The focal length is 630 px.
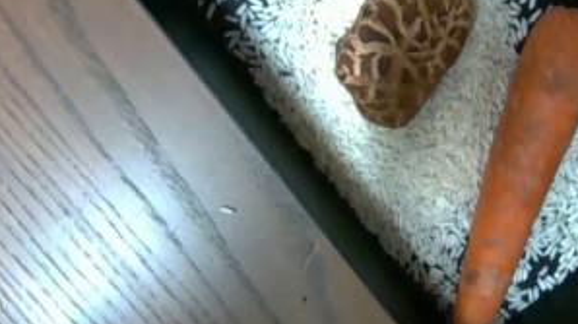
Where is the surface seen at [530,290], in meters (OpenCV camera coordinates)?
(0.103, 0.054, 0.258)

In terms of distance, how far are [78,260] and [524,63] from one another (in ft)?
0.643

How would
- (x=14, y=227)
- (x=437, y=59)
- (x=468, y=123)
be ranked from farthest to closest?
1. (x=14, y=227)
2. (x=468, y=123)
3. (x=437, y=59)

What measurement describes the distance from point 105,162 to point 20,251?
2.14 inches

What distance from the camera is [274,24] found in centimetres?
25.1

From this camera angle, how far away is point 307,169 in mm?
257

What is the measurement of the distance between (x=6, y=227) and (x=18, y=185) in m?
0.019

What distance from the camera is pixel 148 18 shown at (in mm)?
254

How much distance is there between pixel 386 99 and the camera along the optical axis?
9.15 inches

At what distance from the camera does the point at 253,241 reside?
26.4 cm

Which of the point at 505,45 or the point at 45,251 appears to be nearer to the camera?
the point at 505,45

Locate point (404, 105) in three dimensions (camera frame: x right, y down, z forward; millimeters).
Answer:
(43, -21, 234)

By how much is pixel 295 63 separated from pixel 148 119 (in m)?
0.063

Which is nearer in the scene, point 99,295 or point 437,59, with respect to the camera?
point 437,59

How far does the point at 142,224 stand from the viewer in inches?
10.50

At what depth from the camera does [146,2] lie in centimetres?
24.2

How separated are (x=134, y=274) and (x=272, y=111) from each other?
0.091 meters

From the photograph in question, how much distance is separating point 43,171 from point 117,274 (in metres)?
0.051

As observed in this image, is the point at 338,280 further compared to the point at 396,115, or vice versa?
the point at 338,280

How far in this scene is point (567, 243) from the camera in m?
0.253

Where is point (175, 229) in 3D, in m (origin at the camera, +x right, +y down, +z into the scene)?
(-0.046, 0.029, 0.266)

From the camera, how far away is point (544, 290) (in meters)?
0.257

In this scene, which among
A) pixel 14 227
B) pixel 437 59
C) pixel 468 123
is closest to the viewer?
pixel 437 59
